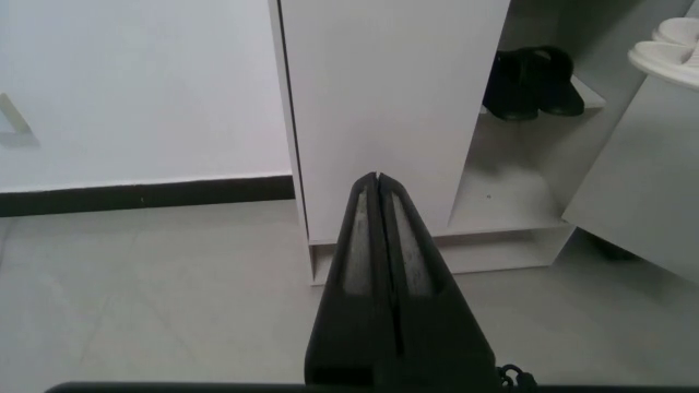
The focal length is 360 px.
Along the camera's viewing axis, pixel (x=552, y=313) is 0.757 m out.
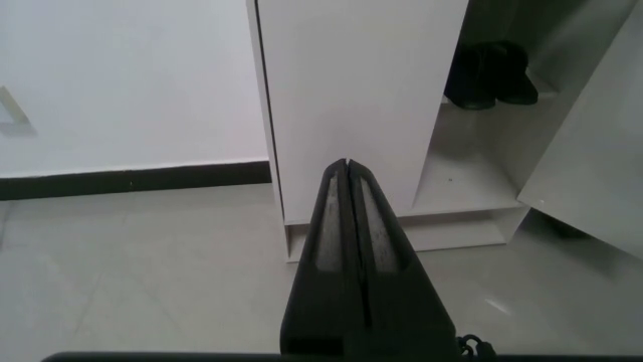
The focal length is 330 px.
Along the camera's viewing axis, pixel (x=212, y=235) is 0.848 m out.
